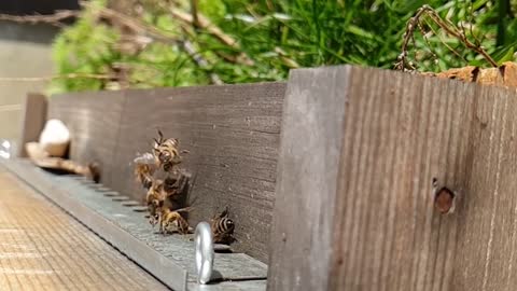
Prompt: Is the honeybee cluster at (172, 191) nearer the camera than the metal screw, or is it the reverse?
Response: metal screw

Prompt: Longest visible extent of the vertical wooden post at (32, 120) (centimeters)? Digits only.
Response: 4.6

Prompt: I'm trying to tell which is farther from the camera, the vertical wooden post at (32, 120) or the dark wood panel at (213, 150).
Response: vertical wooden post

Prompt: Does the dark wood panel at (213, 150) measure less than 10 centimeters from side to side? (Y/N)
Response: Y

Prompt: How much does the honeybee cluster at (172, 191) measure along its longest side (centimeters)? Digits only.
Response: 4.6

